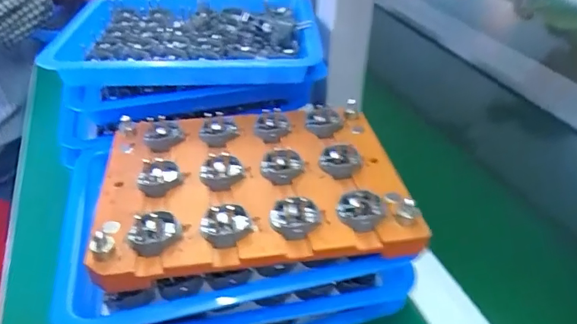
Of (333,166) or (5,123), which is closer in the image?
(333,166)

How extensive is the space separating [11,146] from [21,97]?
89 mm

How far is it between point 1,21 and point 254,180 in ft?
1.86

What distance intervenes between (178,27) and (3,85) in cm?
48.6

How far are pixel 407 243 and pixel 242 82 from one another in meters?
0.18

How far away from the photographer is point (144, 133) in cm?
33.5

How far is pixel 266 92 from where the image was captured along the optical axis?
39.0 cm

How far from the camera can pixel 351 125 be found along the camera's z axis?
0.35 m

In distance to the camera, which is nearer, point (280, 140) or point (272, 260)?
point (272, 260)

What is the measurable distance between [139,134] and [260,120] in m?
0.09

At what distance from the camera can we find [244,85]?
36.5 centimetres

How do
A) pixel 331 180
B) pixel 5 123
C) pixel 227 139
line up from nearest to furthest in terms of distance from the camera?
1. pixel 331 180
2. pixel 227 139
3. pixel 5 123

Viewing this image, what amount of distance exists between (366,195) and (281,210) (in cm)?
5.2

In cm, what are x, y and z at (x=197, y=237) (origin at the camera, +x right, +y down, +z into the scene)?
(-5.0, 4.2, 25.4)

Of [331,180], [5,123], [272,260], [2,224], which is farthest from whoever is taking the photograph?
[2,224]

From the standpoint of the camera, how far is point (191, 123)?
0.35 meters

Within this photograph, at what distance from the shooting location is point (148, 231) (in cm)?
25.6

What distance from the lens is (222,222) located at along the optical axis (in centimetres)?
26.3

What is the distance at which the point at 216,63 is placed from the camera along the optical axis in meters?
0.34

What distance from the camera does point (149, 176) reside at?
29.6 centimetres

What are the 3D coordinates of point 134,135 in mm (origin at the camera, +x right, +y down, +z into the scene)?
(-111, -19, 334)

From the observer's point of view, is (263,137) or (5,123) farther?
(5,123)

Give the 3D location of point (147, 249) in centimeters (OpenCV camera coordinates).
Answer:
(-7.5, 4.7, 24.7)
